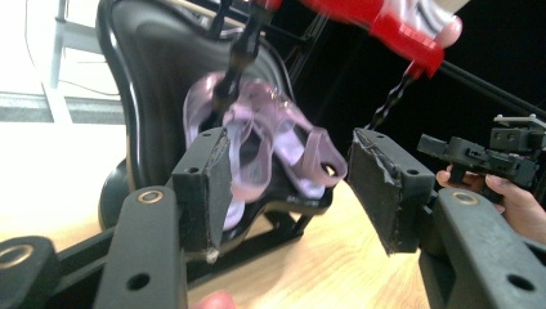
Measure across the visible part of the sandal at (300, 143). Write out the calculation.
True span ~ 15.2 cm
Endpoints: (261, 79), (327, 186)
Span in the image = sqrt((327 - 261)**2 + (186 - 79)**2) = 126 px
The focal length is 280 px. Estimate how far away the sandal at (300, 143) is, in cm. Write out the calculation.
Distance from the camera = focal length * true span / span in the image = 280 * 15.2 / 126 = 33.8 cm
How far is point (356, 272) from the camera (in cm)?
45.4
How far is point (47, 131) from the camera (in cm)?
39.3
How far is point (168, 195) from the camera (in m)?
0.074
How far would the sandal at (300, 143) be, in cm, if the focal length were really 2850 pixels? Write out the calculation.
Distance from the camera = focal length * true span / span in the image = 2850 * 15.2 / 126 = 343.8 cm
